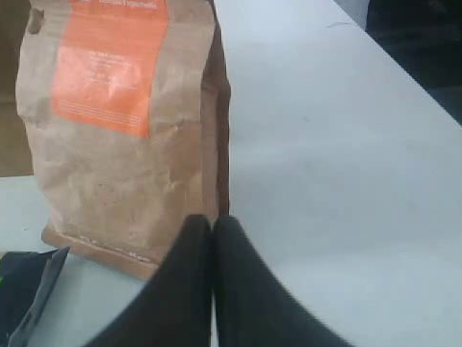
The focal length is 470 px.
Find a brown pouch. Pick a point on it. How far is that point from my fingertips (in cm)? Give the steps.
Where the fingertips would meet: pixel (210, 258), depth ≈ 12.0 cm
Brown pouch: pixel (123, 87), depth ≈ 26.5 cm
Forward = object depth - fingertip depth = 26.5 - 12.0 = 14.5 cm
Right of the fingertips ≈ -4.7 cm
Down from the fingertips ≈ -5.5 cm
Straight-line distance = √(forward² + right² + down²) = √(14.5² + (-4.7)² + (-5.5)²) = 16.2 cm
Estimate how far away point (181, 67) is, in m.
0.246
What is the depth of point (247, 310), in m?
0.076
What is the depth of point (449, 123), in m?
0.418
